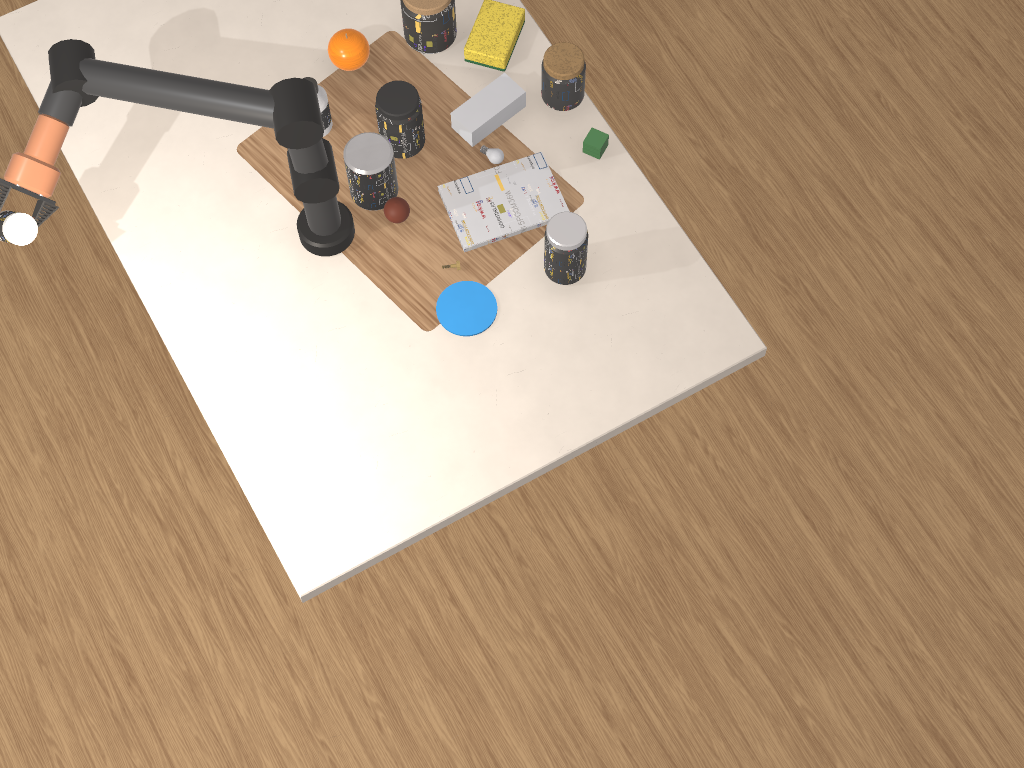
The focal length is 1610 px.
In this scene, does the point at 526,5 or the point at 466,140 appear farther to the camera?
the point at 526,5

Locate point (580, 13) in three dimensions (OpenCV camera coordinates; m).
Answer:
(0.157, -0.852, 3.701)

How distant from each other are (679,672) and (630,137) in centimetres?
120.4

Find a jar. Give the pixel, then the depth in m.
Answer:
[565,248], 2.303 m

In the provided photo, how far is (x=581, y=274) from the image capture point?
238.9 centimetres

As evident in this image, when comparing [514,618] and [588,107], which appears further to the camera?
[514,618]

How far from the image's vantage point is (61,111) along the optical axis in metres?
2.242

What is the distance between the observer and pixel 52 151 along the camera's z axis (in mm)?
2247

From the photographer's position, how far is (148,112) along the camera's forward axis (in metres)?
2.540

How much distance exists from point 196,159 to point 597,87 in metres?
1.343

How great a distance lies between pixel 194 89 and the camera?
2177 mm

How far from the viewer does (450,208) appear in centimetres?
244.7

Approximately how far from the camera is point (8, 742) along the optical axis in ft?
9.869

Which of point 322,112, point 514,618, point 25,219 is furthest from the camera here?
point 514,618

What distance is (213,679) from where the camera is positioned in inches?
120.26

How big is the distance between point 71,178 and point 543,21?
111.7 centimetres

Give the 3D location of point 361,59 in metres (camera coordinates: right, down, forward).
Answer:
(-0.237, -0.511, 2.533)

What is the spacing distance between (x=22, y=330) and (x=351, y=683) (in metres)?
1.041
